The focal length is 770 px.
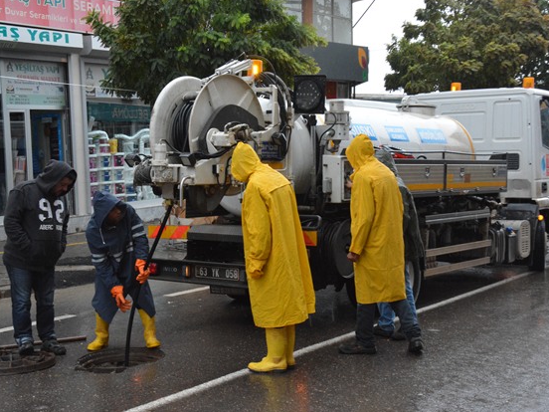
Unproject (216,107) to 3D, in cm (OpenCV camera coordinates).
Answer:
(-56, -94, 738)

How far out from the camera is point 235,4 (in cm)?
1156

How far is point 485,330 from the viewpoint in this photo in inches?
304

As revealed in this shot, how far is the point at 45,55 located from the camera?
15.5 m

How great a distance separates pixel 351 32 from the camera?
970 inches

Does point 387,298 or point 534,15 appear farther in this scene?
point 534,15

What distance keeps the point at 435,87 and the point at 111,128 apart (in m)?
11.1

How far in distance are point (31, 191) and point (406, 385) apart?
11.7ft

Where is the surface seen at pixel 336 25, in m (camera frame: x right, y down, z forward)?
(1.93, -5.62, 23.98)

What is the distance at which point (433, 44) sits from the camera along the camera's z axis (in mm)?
24071

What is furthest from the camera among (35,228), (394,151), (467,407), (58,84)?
(58,84)

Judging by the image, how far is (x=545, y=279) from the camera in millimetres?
11026

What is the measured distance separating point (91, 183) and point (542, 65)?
18452 millimetres

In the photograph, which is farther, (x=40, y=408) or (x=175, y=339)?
(x=175, y=339)

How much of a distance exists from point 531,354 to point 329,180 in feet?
8.51

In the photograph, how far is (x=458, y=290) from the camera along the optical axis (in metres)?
10.2

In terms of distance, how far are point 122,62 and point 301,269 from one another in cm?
638

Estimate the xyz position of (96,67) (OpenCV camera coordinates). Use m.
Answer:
(-3.81, -2.98, 16.50)

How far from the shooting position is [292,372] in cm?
624

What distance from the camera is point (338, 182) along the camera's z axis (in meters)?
7.91

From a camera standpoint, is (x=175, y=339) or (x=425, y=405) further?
(x=175, y=339)

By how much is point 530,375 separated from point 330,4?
19153 millimetres

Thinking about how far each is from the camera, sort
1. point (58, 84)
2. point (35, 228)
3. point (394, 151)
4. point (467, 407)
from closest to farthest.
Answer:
point (467, 407) < point (35, 228) < point (394, 151) < point (58, 84)
